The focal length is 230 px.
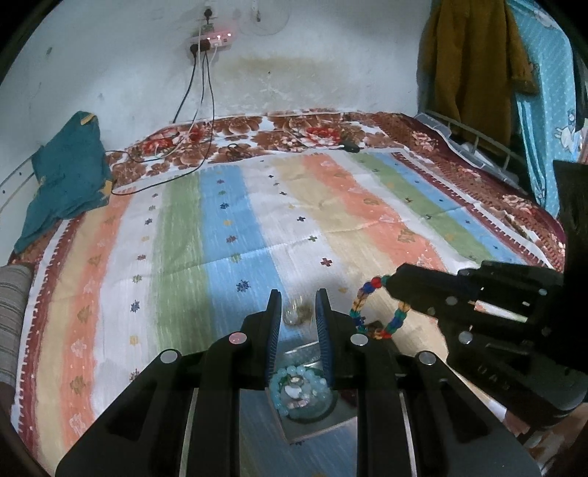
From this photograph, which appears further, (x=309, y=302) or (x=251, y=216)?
(x=251, y=216)

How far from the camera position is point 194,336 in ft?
0.876

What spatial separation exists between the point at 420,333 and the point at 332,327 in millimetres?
274

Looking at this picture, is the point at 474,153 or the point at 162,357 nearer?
the point at 162,357

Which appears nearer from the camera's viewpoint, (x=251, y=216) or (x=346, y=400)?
(x=346, y=400)

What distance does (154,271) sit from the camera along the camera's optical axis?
1.127 ft

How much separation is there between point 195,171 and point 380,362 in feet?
2.331

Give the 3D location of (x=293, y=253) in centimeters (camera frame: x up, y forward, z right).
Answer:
(-2.0, 39.4, -0.9)

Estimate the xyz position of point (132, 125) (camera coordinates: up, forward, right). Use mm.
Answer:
(505, 684, -714)

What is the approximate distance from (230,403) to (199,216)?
1.546ft

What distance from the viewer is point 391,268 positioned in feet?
1.236

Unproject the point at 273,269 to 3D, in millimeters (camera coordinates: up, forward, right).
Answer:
(-44, 367, -40)

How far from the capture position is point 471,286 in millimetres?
107

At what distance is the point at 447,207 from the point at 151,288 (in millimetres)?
750

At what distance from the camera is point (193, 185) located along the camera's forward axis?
563 millimetres

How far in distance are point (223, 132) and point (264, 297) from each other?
75.5 centimetres

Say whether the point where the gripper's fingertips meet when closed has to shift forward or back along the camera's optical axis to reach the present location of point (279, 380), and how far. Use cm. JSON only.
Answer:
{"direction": "forward", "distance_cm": 10.0}

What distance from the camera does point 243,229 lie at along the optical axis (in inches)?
17.27

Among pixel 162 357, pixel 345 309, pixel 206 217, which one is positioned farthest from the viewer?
pixel 206 217

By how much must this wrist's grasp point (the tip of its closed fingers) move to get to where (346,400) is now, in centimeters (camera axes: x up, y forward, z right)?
(-15.4, 8.5, 5.7)

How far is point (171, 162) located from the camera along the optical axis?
0.666m

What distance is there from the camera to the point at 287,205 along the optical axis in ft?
1.643

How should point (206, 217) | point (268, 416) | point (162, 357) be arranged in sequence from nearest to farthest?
point (162, 357) → point (268, 416) → point (206, 217)

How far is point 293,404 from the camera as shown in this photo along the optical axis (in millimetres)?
210

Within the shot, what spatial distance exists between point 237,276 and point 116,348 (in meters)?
0.237

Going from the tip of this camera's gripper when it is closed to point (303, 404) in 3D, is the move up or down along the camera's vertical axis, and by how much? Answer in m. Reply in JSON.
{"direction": "down", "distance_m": 0.152}

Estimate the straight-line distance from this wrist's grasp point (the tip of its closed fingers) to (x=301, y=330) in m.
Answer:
0.183
